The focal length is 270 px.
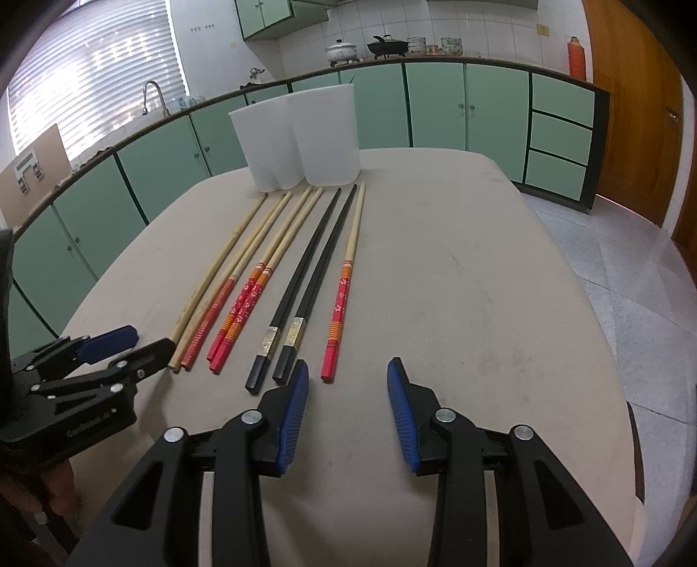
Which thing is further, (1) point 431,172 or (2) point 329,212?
(1) point 431,172

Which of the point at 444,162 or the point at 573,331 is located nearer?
the point at 573,331

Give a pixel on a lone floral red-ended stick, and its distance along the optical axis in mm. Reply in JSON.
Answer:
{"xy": [344, 288], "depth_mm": 170}

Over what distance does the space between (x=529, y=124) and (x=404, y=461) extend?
1.628 m

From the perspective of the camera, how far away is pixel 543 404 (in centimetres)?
9.7

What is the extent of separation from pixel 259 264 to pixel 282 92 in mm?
2096

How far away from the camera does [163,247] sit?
0.285 m

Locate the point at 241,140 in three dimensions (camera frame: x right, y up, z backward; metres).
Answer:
(-0.134, 0.196, -0.276)

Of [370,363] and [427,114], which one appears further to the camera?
[427,114]

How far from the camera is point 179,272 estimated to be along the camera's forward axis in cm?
22.8

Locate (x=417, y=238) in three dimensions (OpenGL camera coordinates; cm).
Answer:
(5.4, 4.6, -20.2)

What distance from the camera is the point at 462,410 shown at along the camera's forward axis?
106 millimetres

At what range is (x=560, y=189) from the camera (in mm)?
1090

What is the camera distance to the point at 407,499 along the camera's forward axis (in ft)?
0.274

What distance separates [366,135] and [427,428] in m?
1.944

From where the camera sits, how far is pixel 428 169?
0.309m

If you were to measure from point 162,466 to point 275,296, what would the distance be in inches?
5.46

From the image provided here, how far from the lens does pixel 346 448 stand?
0.341 ft
